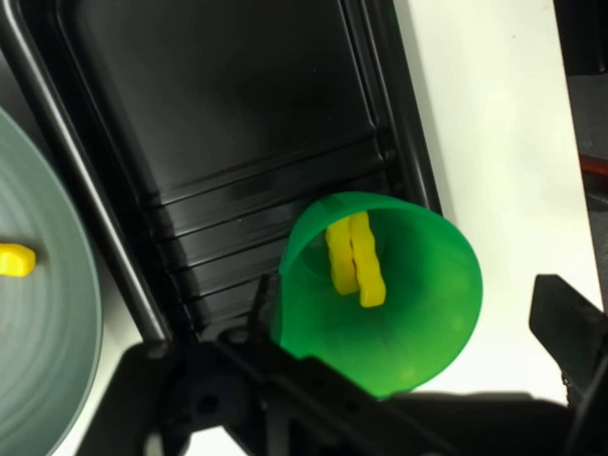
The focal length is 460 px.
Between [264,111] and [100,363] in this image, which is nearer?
[264,111]

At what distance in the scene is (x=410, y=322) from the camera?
0.669 feet

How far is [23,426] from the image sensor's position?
239 millimetres

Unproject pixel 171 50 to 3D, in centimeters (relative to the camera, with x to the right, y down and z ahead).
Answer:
(-6.0, -8.1, 21.5)

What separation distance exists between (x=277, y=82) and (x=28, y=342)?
182mm

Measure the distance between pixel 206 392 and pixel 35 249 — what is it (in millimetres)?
161

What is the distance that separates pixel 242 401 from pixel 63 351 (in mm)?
160

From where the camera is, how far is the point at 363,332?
21.1 centimetres

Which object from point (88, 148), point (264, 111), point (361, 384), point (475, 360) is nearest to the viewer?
point (361, 384)

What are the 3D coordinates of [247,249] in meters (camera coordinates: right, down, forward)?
(-0.029, 0.011, 0.244)

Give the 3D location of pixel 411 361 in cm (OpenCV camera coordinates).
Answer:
(4.4, 5.4, 18.7)

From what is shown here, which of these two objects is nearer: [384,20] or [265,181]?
[384,20]

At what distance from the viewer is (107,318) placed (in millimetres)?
250

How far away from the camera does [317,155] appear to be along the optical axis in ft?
0.765

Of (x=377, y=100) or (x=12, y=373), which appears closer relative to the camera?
(x=377, y=100)

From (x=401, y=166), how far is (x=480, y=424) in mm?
145

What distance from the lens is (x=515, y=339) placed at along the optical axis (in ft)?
0.908

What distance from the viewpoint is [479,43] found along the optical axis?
229 millimetres

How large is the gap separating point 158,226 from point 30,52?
0.092 meters

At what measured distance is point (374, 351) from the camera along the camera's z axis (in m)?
0.199

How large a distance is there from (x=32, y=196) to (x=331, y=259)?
0.144 metres

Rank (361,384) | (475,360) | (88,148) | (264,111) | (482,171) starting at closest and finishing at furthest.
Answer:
(361,384) → (88,148) → (264,111) → (482,171) → (475,360)

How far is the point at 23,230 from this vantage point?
0.746 ft
